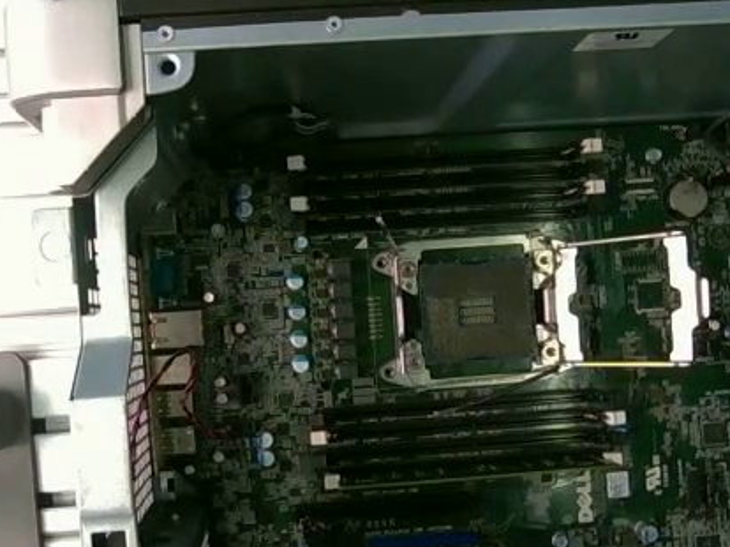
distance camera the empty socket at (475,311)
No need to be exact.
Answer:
14 inches
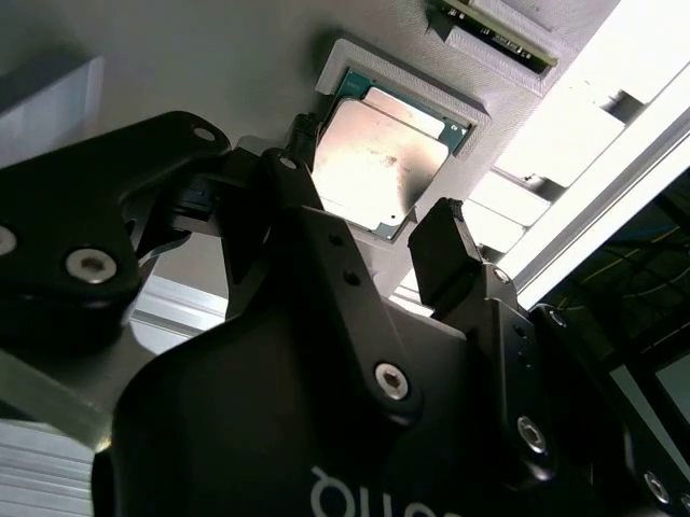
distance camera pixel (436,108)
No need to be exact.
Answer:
6 inches
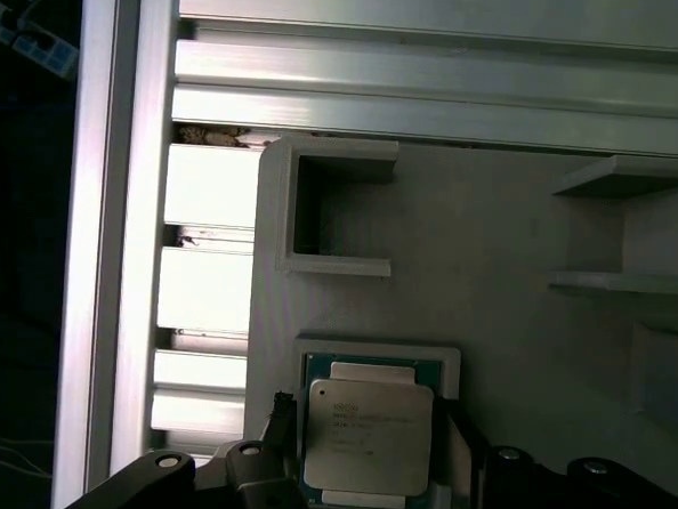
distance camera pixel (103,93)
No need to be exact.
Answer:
7 inches
